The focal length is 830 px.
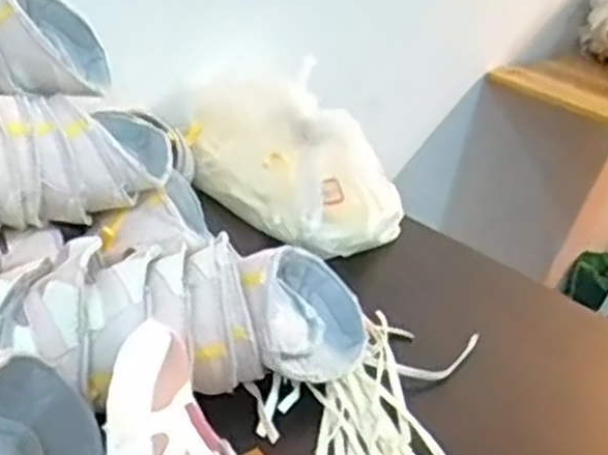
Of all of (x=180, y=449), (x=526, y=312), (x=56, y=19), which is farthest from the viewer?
(x=526, y=312)

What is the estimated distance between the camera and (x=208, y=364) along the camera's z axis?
56.1cm

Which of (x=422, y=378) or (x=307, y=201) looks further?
(x=307, y=201)

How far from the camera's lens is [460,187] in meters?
1.731

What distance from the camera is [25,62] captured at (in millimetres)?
620

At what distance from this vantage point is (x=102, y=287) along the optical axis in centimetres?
53.0

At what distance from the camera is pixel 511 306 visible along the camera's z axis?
773mm

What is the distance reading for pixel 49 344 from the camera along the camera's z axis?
495 mm

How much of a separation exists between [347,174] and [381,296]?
0.124 metres

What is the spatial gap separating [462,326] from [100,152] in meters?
0.369

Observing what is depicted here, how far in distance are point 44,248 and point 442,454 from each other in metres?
0.323

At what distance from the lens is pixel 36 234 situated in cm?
61.5

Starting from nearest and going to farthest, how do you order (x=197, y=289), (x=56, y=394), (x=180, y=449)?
1. (x=180, y=449)
2. (x=56, y=394)
3. (x=197, y=289)

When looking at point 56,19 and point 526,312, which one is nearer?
point 56,19

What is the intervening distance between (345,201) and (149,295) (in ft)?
1.079

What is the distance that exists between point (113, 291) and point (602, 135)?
1070mm

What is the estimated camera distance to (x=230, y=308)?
1.854 feet

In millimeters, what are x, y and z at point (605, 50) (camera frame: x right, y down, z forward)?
(523, -308, 1486)

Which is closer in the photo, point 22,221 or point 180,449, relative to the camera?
point 180,449

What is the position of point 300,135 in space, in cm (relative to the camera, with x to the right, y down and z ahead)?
(-0.4, -9.4, 85.2)

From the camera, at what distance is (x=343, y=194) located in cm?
82.2

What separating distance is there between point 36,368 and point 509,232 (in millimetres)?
1433

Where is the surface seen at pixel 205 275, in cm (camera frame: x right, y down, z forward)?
(-6.8, 3.3, 56.4)
